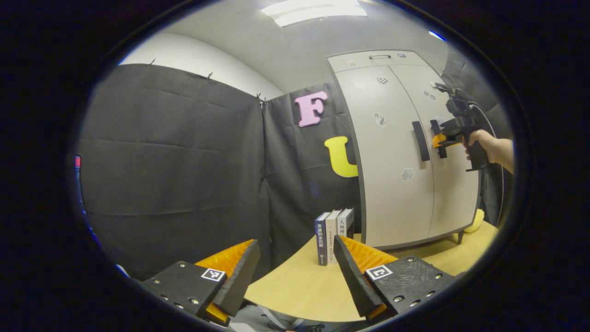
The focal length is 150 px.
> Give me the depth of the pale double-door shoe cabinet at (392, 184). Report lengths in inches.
16.5
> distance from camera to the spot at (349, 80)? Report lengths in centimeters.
49.1
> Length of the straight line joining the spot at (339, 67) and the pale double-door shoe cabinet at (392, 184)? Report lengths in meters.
0.615
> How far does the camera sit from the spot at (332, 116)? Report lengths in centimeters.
103.0
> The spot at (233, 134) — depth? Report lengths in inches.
38.0
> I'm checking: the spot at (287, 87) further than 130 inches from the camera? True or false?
False
